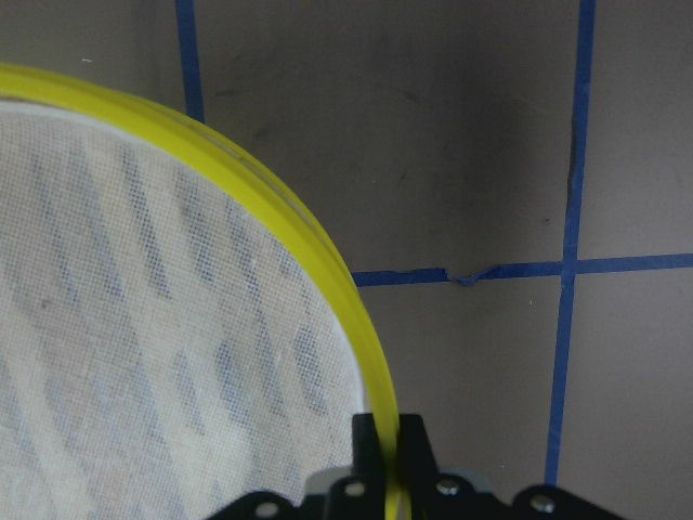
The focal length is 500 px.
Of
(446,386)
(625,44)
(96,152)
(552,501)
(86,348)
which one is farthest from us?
(446,386)

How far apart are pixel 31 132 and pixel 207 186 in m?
0.052

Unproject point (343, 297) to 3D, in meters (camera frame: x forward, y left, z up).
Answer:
(0.129, 0.002, -0.011)

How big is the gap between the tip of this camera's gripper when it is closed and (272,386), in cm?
4.3

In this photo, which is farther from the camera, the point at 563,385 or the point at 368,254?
the point at 563,385

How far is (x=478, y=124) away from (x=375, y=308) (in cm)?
13.5

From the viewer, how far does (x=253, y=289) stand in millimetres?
161

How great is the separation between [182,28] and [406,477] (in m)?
0.267

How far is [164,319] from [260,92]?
175mm

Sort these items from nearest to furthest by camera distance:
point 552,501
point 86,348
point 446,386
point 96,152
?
point 552,501
point 96,152
point 86,348
point 446,386

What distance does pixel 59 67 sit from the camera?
0.284m

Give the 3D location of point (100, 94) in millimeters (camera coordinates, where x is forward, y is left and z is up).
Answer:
(116, 59, 38)

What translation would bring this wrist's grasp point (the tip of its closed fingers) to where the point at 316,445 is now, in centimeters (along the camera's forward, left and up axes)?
(1.0, 2.3, -0.4)

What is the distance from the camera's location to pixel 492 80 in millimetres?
304

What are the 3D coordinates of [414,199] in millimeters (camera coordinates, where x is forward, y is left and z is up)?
(320, -39, 36)

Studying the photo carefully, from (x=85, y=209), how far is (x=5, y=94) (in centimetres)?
4.2

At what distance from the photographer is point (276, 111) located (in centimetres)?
30.0

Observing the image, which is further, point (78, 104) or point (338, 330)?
point (338, 330)

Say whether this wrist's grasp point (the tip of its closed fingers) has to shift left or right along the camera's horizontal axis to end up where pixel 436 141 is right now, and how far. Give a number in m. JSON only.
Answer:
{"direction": "right", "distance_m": 0.041}

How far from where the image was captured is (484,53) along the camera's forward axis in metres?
0.300

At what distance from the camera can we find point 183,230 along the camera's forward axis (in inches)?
6.20

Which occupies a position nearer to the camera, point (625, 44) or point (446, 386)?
point (625, 44)

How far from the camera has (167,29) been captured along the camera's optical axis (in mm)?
284

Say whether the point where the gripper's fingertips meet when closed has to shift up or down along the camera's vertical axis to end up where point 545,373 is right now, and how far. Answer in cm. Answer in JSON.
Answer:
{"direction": "down", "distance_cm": 2.4}

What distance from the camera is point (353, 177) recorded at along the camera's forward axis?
31.3 centimetres

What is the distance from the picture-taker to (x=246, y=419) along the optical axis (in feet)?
0.568

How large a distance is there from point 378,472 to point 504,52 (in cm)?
26.4
